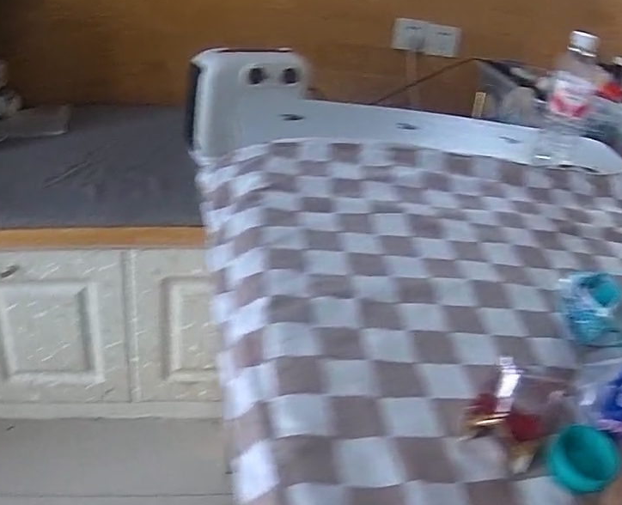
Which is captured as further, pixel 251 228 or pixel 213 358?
pixel 213 358

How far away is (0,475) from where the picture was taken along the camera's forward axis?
1.148 metres

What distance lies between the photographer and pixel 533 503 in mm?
367

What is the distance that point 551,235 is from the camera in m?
0.710

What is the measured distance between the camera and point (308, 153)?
77.7cm

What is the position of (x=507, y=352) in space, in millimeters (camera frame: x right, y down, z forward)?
(162, 78, 506)

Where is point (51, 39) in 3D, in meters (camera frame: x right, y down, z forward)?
(-0.611, -0.537, 1.411)

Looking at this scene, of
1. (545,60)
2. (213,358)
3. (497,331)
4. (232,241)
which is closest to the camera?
(497,331)

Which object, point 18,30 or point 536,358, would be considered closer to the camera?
point 536,358

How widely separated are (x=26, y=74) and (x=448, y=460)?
56.37 inches

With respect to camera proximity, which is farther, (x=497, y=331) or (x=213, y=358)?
(x=213, y=358)

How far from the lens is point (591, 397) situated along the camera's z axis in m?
0.415

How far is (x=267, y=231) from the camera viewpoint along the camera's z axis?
62.1cm

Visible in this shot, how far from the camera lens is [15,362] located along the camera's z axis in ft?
3.945

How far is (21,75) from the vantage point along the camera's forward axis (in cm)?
143.7

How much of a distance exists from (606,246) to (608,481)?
41.1 cm

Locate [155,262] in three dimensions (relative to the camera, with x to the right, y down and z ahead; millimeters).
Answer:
(-280, 14, 1136)

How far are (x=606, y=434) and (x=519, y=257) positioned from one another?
270 mm

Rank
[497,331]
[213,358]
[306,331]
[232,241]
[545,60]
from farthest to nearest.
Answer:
[545,60] → [213,358] → [232,241] → [497,331] → [306,331]

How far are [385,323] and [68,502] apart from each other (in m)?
0.915

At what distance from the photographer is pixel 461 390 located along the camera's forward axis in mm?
456

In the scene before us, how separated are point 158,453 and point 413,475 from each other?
3.314ft

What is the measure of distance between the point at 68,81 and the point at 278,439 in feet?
4.401
